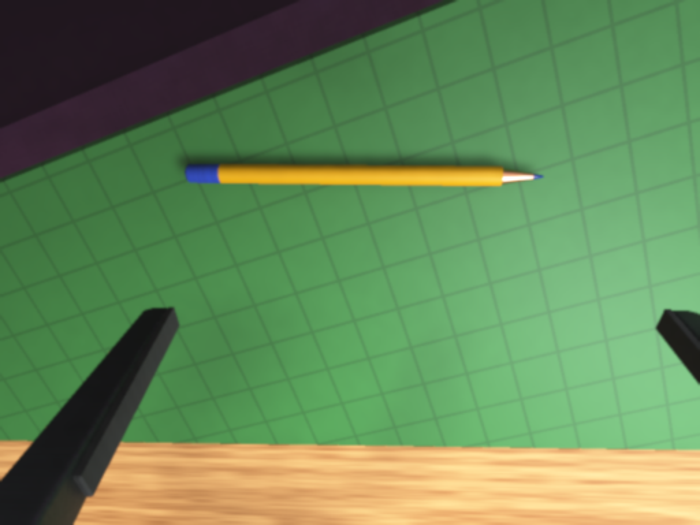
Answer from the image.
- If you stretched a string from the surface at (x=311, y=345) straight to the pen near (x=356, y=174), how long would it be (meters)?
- 0.085 meters
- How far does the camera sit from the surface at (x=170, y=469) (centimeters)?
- 24.7 centimeters
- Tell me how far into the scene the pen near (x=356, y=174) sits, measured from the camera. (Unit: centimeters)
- 17.5 centimeters
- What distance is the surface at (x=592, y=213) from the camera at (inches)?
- 7.1 inches
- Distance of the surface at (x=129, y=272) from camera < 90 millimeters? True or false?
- false
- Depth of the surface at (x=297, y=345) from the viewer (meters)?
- 0.213 meters
